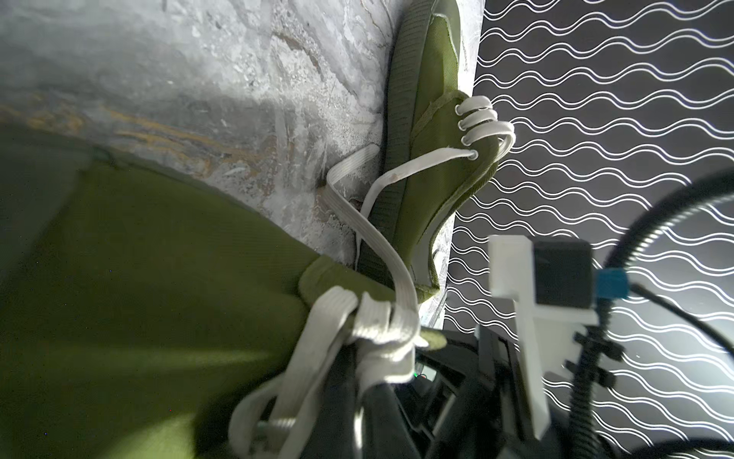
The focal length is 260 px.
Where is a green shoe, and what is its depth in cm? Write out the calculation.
Location: (437, 118)
Edges: (387, 141), (498, 163)
Size in pixels = √((498 - 387)² + (163 - 141)²) = 113 px
Real size ≈ 9.2 cm
Depth = focal length × real size / size in pixels = 260 × 9.2 / 113 = 21.2 cm
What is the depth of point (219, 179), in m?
0.112
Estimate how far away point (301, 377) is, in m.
0.080
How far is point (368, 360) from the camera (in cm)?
8.3
